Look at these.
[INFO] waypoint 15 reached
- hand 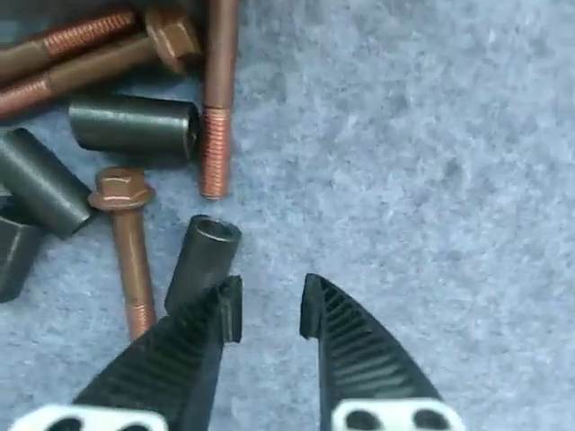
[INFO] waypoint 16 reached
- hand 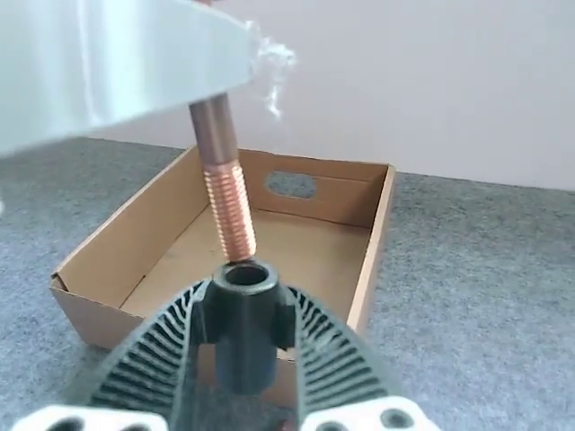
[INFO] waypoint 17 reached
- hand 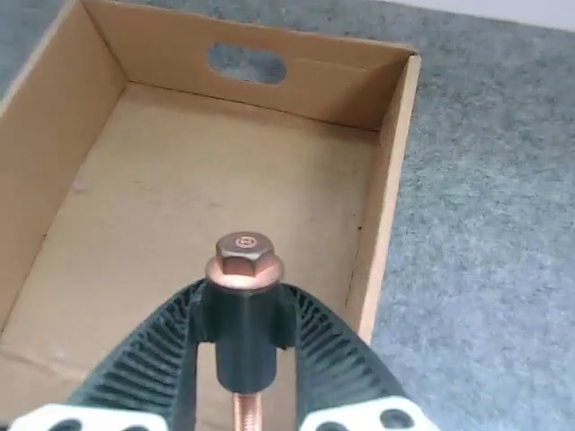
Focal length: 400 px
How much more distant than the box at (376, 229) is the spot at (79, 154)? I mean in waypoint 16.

That's about 31.0 cm.

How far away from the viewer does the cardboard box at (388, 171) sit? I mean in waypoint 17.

Roughly 16.5 cm.

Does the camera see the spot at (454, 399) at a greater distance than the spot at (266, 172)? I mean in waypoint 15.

Yes

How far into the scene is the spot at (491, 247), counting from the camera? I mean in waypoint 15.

It's about 14.3 cm away.

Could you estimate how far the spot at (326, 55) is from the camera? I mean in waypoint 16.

Around 39.6 cm.

